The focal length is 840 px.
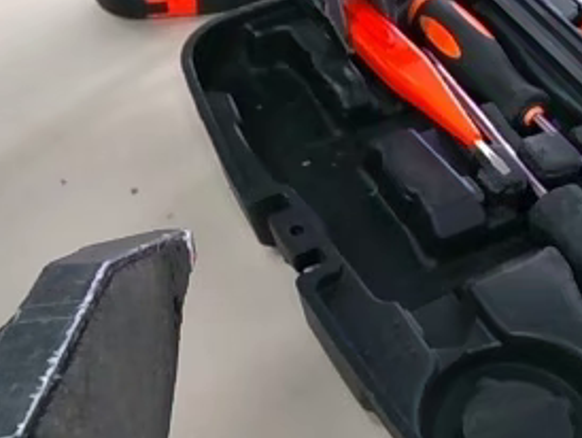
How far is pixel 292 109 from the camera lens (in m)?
0.325

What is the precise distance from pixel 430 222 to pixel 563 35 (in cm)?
10.9

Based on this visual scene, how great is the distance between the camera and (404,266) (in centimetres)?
27.0

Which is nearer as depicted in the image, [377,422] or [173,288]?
[173,288]

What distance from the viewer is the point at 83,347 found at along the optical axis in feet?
0.228

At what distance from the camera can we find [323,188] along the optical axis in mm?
295

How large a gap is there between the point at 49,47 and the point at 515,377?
254mm

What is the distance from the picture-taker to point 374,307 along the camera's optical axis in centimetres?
25.2

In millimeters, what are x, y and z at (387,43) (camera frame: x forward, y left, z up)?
(326, -38, 68)

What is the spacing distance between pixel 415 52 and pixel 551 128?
60mm

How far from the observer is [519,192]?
0.277m

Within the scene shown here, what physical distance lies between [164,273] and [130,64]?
0.290m

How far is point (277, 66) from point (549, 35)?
11.0 centimetres

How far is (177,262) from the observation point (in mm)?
100

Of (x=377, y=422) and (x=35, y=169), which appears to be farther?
(x=35, y=169)

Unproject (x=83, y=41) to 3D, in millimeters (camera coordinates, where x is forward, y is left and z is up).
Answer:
(385, 90, 78)

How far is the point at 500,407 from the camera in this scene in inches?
9.00

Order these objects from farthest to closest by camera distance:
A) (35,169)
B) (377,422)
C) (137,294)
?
(35,169), (377,422), (137,294)

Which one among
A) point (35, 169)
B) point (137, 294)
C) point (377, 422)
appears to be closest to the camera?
point (137, 294)

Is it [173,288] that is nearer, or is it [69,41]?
[173,288]

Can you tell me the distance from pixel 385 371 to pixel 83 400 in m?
0.176

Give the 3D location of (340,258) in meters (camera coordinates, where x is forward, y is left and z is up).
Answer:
(0.263, -0.016, -0.012)

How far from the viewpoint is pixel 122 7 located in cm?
39.0
